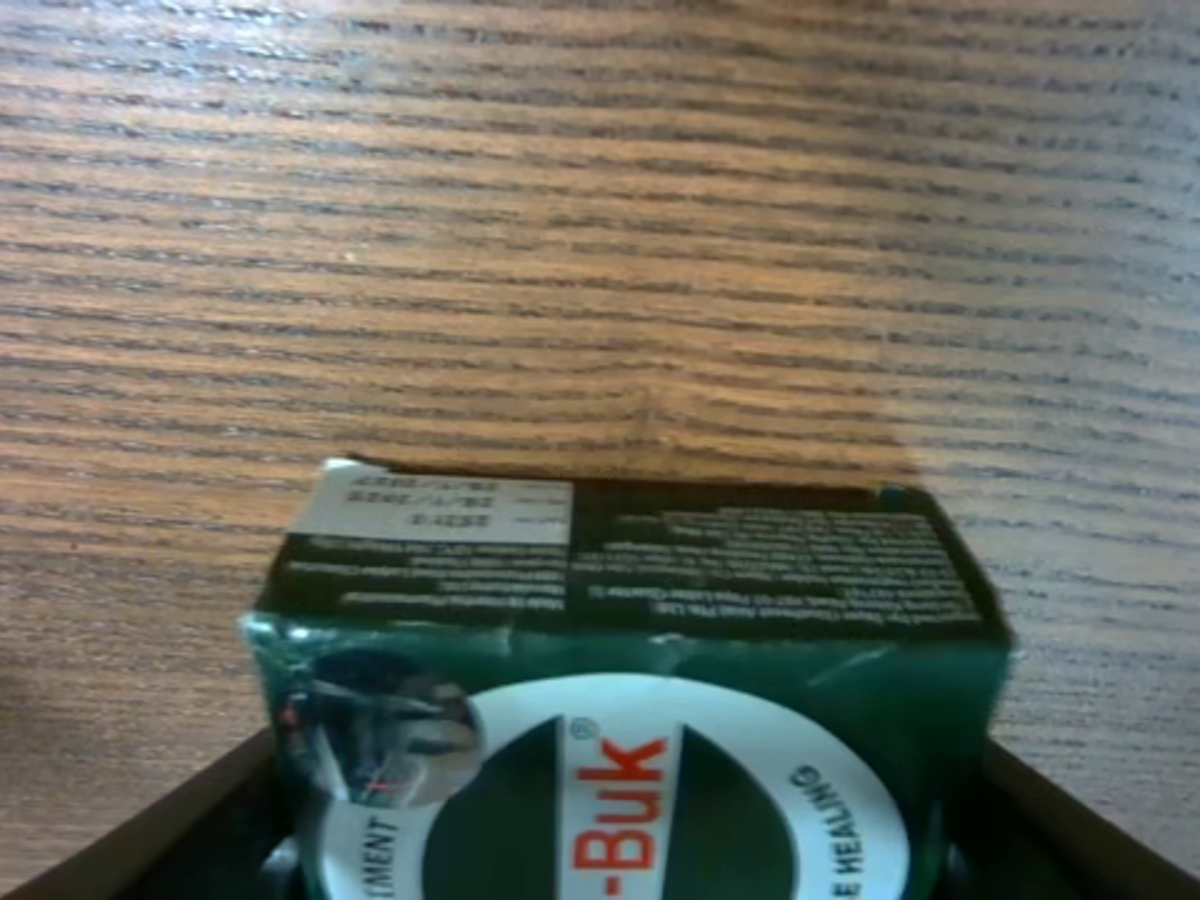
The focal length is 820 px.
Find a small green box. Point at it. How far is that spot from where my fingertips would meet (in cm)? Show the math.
Where the fingertips would meet: pixel (622, 740), depth ~ 9.5 cm
Small green box: pixel (636, 686), depth ~ 6.6 cm
Ahead = object depth - fingertip depth = 6.6 - 9.5 = -2.9 cm
Right of the fingertips ~ 0.1 cm
Down from the fingertips ~ -1.5 cm
Total distance = sqrt(ahead**2 + right**2 + down**2) = sqrt((-2.9)**2 + 0.1**2 + (-1.5)**2) = 3.3 cm
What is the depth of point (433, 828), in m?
0.072
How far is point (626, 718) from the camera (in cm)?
6.8
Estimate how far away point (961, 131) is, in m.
0.069
